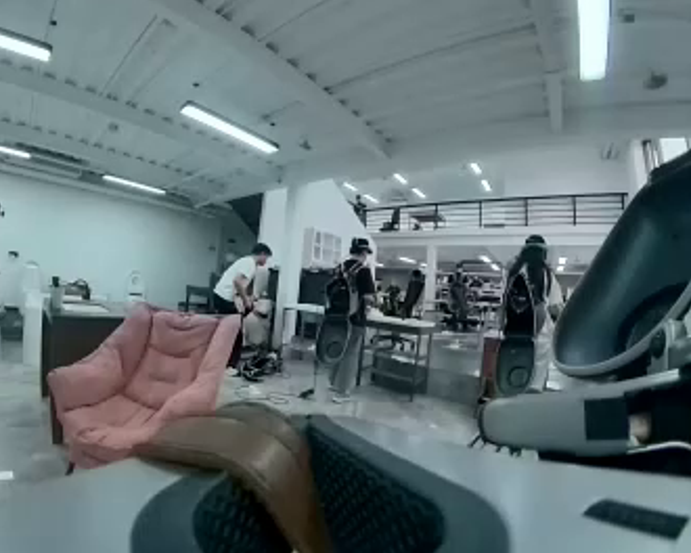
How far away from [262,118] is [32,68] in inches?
99.09

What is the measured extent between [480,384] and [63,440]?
10.816ft

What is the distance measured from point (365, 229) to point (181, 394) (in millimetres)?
5206

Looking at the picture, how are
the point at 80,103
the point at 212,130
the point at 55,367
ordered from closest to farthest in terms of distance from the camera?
1. the point at 55,367
2. the point at 80,103
3. the point at 212,130

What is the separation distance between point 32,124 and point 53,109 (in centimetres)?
75.9

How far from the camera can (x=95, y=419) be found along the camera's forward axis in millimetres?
932

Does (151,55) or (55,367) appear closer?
(55,367)

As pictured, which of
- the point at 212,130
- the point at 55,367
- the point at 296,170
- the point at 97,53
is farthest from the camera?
the point at 296,170

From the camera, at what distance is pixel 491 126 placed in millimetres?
3028

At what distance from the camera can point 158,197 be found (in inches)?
181.93

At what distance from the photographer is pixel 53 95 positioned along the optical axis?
2095 millimetres

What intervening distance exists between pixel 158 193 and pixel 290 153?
2.481 metres

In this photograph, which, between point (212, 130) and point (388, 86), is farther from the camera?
point (212, 130)

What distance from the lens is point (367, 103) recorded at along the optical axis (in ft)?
9.485

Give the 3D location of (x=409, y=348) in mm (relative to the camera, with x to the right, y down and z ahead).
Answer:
(753, 844, 3670)

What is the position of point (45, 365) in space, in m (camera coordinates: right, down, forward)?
(-2.019, 0.641, 1.550)

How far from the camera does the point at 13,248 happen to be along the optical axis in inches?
132.85

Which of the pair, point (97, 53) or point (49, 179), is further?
point (49, 179)

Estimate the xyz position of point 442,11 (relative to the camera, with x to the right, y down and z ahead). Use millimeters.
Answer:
(697, -1727, 1698)

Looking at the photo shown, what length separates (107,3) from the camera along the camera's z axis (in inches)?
54.30

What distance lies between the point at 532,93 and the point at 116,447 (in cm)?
367.2

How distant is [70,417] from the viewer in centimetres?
85.3

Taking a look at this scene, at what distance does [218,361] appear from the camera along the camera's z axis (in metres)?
1.265
